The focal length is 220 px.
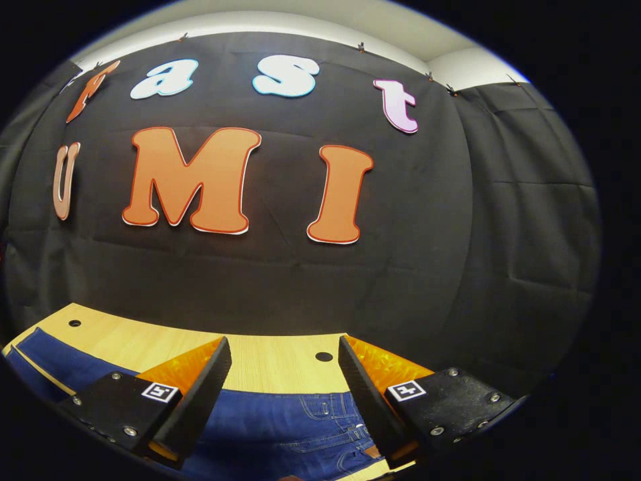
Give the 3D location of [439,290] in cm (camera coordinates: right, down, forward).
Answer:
(45.8, 20.5, 69.8)

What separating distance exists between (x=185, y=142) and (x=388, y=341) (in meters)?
1.044

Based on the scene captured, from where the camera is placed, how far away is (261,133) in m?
0.485

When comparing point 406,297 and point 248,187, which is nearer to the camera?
point 248,187

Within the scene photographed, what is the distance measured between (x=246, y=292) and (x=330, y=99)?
711 mm

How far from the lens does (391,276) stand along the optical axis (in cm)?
73.3

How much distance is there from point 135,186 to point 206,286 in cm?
38.8

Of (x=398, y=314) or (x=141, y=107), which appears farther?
(x=398, y=314)

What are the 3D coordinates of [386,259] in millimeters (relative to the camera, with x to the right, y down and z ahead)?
(228, 72, 708)

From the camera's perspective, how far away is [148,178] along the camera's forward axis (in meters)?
0.404

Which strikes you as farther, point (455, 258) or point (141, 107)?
point (455, 258)

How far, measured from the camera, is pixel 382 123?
0.594m

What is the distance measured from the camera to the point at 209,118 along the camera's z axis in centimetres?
42.6

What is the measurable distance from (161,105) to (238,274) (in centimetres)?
62.9

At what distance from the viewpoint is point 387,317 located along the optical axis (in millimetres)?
761

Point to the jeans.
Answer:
(286,427)

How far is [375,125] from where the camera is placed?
58.7 cm

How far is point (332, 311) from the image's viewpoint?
69.8cm
